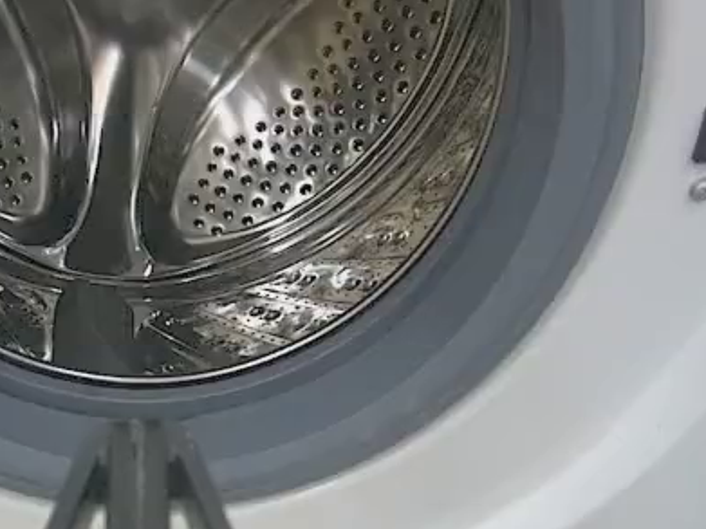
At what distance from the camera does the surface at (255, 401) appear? 17.1 inches.
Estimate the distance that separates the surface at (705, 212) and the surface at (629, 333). 2.2 inches.
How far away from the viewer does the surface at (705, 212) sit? 14.7 inches.
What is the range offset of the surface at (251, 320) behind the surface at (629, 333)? 2.9 inches.
